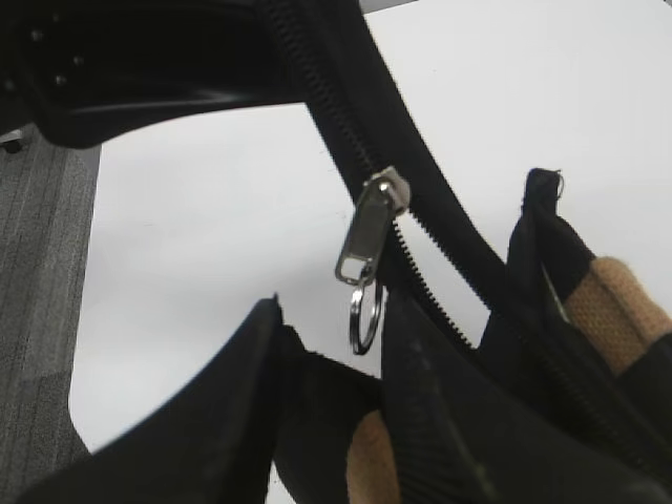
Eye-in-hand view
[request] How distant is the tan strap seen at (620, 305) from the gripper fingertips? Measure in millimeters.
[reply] Around 78mm, I'd say.
